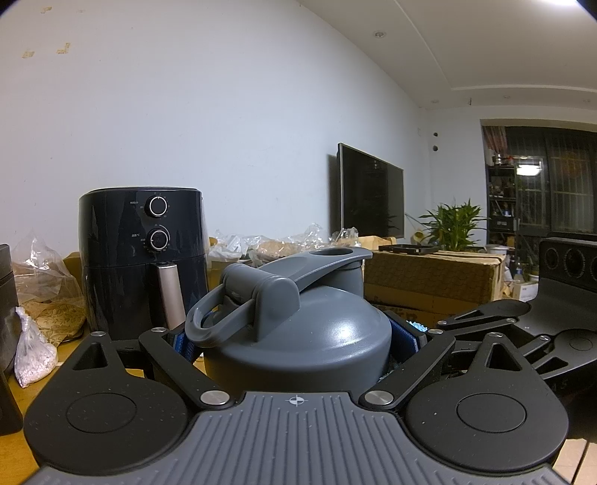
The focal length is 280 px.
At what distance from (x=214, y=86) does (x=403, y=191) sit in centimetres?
166.0

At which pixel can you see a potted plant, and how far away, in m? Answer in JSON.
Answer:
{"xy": [453, 226], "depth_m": 1.721}

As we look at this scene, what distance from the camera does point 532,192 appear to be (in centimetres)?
240.7

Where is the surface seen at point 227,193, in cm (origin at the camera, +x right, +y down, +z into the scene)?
(-27.6, -22.8, 106.2)

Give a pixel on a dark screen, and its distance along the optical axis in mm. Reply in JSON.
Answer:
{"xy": [371, 195], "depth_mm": 1722}

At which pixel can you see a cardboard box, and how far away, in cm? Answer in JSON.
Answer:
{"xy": [433, 276], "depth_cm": 39.4}

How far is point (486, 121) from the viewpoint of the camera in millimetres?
2453

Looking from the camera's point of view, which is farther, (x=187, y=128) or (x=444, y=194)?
(x=444, y=194)

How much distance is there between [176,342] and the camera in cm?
9.9

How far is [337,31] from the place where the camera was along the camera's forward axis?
5.007 feet

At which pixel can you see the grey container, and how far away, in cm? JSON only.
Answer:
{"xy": [299, 328], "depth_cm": 9.7}

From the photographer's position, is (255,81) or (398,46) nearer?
(255,81)

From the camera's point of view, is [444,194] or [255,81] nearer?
[255,81]

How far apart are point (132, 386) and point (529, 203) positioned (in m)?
3.763

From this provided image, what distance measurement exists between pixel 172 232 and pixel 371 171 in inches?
59.39

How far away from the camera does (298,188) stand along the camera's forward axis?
1.361 metres

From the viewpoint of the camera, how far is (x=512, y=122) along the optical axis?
2313mm

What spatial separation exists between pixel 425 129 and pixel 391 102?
0.958m

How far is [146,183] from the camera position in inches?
32.02

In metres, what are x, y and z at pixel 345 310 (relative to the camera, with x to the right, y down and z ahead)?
(0.020, 0.024, 0.109)

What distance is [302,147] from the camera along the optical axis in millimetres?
1355

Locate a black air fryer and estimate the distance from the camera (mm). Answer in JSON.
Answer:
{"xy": [143, 261], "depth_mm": 417}
